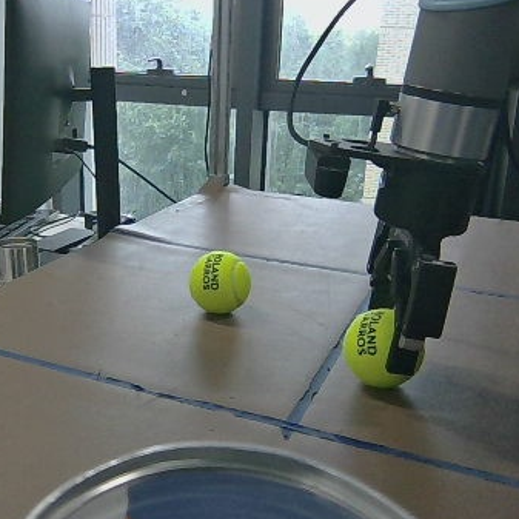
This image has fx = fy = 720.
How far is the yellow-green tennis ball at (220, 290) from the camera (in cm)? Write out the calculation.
Actual size ≈ 6.8 cm
Endpoints: (220, 251), (220, 313)
Size in pixels = 313 − 251 = 62 px
Distance from the camera = focal length × actual size / size in pixels = 720 × 6.8 / 62 = 79.0 cm
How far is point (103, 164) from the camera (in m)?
1.28
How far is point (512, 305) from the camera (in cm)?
83.9
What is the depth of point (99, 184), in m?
1.30
